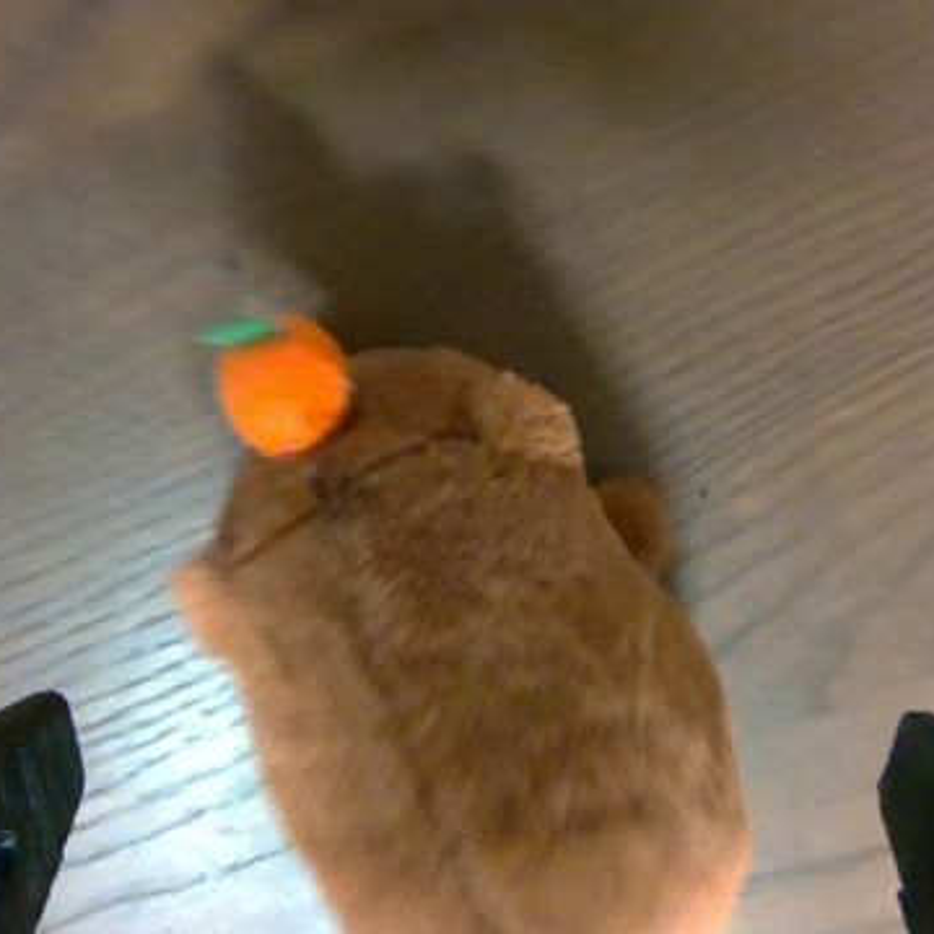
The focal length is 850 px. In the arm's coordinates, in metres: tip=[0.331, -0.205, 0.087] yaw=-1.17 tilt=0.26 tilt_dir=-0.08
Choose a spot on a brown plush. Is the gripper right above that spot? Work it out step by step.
Brown plush: at (434, 610)
Going straight down, the gripper lands at: (453, 675)
Offset right in the image ~ -0.003 m
Offset up in the image ~ 0.008 m
Image right, in the arm's axes = (cos(yaw), sin(yaw)) = (cos(-1.17), sin(-1.17)) = (0.390, -0.921)
Image up, in the arm's axes = (-sin(yaw), cos(yaw)) = (0.921, 0.390)
Move = offset right * image right + offset up * image up = -0.003 * (0.390, -0.921) + 0.008 * (0.921, 0.390) = (0.006, 0.006) m
Goal = tip + move = (0.331, -0.205) + (0.006, 0.006) = (0.337, -0.199) m
Distance to move = sqrt(0.006**2 + 0.006**2) = 0.008 m
Lined up (within 0.02 m)? 0.008 < 0.02, so yes
